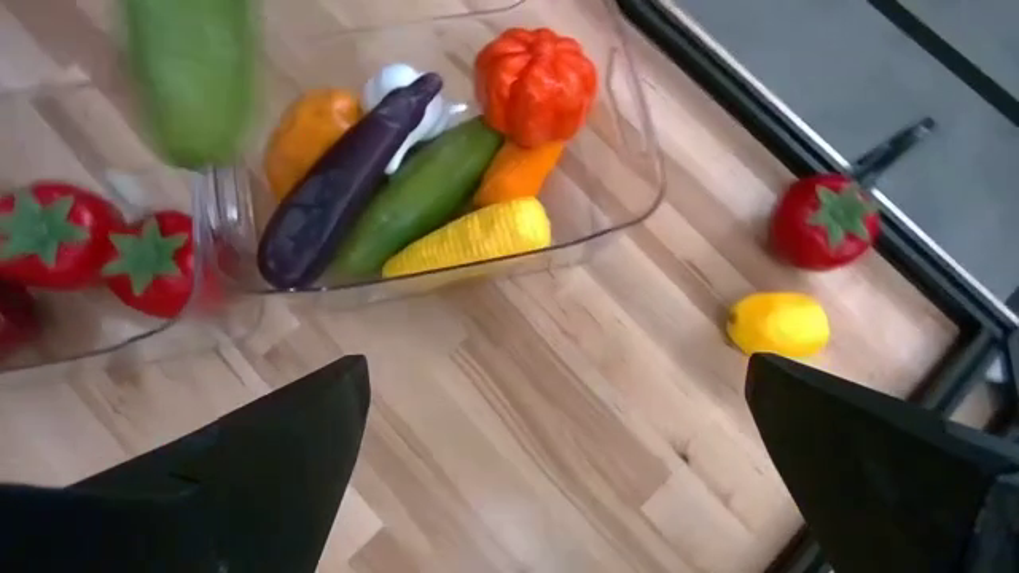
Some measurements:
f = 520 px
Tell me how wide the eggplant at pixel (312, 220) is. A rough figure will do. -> 0.04 m.
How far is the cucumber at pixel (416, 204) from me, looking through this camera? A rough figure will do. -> 0.35 m.
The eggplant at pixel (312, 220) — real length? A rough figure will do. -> 0.14 m.
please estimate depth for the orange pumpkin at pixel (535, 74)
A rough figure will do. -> 0.32 m.
